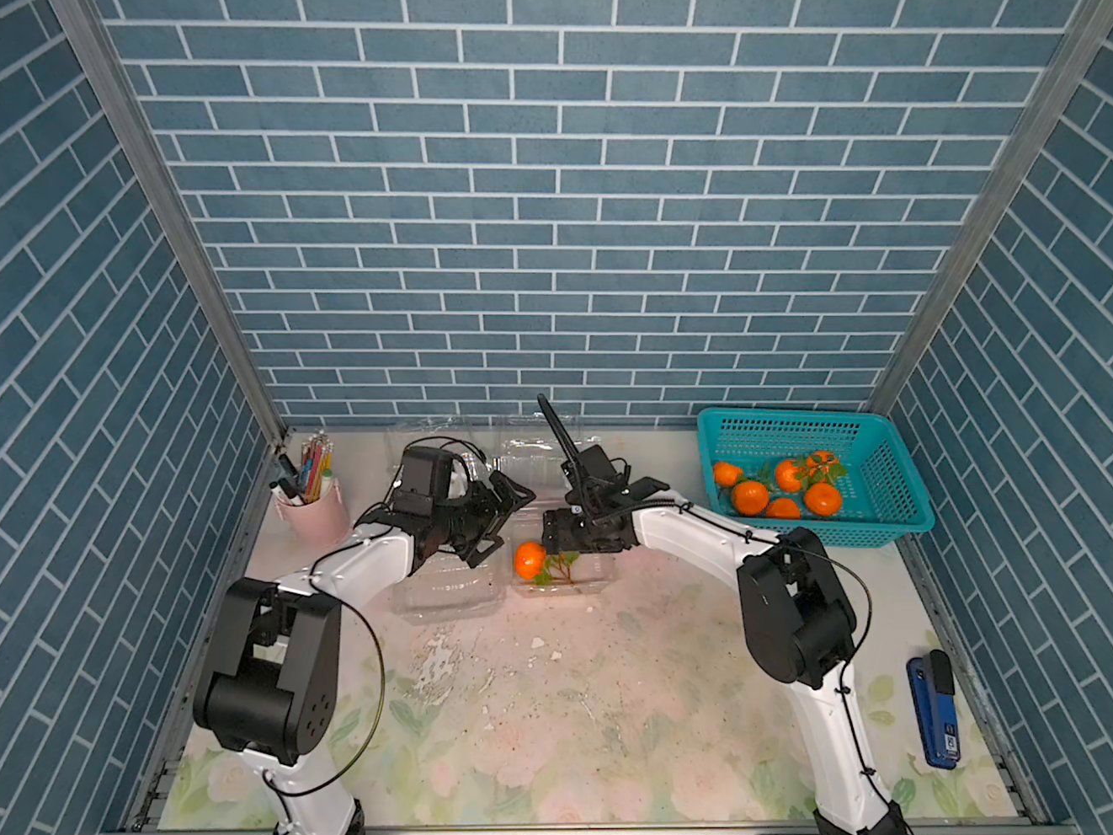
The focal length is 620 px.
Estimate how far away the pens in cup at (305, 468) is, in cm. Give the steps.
Edges: (287, 503), (323, 432)
Actual size ≈ 13.1 cm
Apparent size = √((323 − 287)² + (503 − 432)²) = 80 px
Depth = focal length × actual size / apparent size = 620 × 13.1 / 80 = 101.5 cm
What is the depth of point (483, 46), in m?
0.766
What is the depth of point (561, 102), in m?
0.816
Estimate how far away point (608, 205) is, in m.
0.923
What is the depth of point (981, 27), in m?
0.758
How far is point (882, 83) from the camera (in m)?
0.804
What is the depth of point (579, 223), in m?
0.941
